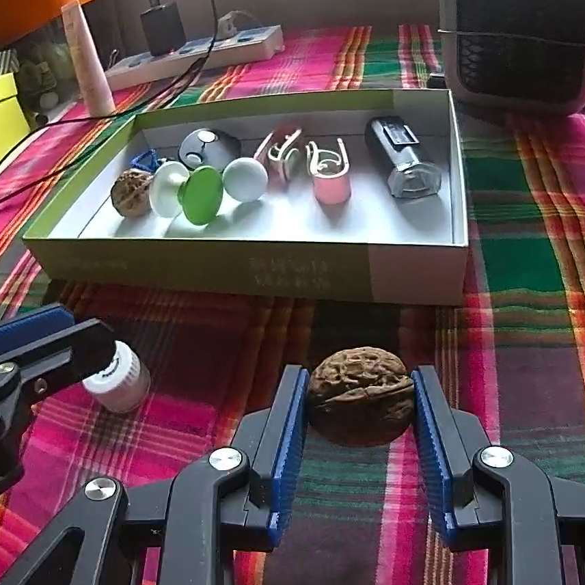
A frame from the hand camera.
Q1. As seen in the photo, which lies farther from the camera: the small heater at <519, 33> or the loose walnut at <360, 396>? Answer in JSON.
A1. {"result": "small heater"}

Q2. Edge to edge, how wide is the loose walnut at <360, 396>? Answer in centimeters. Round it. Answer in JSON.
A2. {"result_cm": 3}

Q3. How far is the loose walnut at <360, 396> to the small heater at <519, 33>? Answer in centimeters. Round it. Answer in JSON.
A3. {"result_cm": 27}

